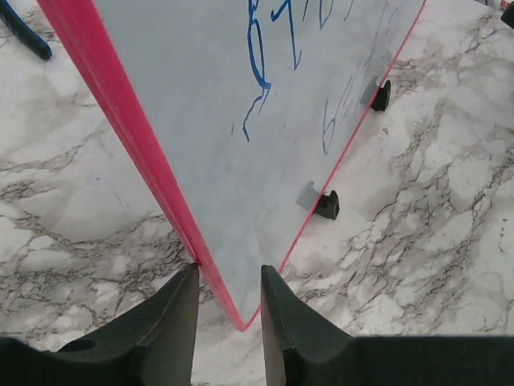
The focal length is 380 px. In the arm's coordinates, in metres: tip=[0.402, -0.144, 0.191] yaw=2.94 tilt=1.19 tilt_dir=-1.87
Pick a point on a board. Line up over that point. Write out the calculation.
Board: at (235, 93)
Where the gripper would land: (215, 285)
Error right in the picture ≈ -0.008 m (measured parallel to the ground, though from here the point appears right of the landing spot)
Error up in the picture ≈ 0.046 m
Picture right, in the arm's axes = (cos(yaw), sin(yaw)) = (cos(2.94), sin(2.94)) = (-0.980, 0.200)
Picture up, in the arm's axes = (-sin(yaw), cos(yaw)) = (-0.200, -0.980)
Move = error right * picture right + error up * picture up = -0.008 * (-0.980, 0.200) + 0.046 * (-0.200, -0.980) = (-0.001, -0.047) m
Target = tip + move = (0.402, -0.144) + (-0.001, -0.047) = (0.401, -0.191) m
Distance to move = sqrt((-0.001)^2 + (-0.047)^2) = 0.047 m
Already lined up (within 0.02 m)? 0.047 >= 0.02, so no
